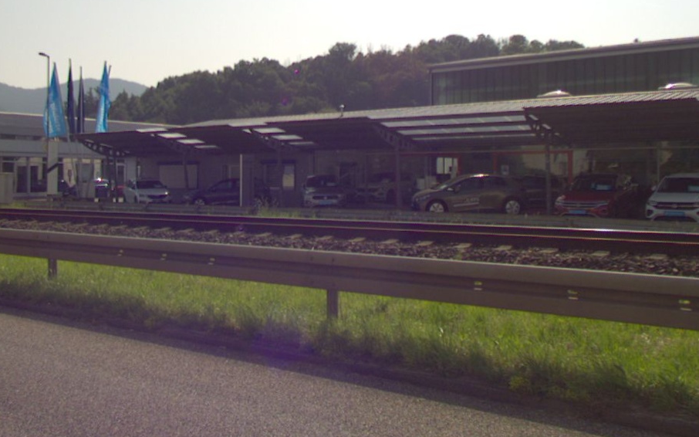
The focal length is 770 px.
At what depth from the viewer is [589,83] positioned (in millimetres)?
42821

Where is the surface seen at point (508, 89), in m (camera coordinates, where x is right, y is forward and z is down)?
(8.84, 44.53, -7.12)

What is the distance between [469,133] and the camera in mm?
30142

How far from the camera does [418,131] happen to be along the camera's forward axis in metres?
29.9

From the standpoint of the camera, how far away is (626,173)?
52.9 m

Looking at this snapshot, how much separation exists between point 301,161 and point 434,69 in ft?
44.8

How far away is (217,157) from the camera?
131 ft

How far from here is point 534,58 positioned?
43701 millimetres

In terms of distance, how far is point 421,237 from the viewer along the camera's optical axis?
38.4ft

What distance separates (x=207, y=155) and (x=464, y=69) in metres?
16.5

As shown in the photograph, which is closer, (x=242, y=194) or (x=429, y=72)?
(x=242, y=194)

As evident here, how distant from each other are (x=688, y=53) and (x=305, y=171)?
1972cm

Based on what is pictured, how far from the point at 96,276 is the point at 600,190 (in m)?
20.1

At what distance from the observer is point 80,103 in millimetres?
43387

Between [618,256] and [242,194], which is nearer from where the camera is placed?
[618,256]

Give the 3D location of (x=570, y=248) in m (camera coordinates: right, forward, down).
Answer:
(2.83, 10.52, 0.35)

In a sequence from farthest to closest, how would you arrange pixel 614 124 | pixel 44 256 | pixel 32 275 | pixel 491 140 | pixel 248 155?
pixel 248 155 → pixel 491 140 → pixel 614 124 → pixel 32 275 → pixel 44 256

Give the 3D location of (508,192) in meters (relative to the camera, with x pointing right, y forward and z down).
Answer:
(5.67, 28.89, -0.97)

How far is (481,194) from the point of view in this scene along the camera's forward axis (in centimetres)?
2879

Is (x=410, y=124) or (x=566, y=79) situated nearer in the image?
(x=410, y=124)

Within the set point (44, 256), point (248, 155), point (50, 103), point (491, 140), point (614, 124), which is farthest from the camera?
point (50, 103)

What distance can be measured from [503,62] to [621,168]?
530 inches

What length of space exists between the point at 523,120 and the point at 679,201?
8.36m
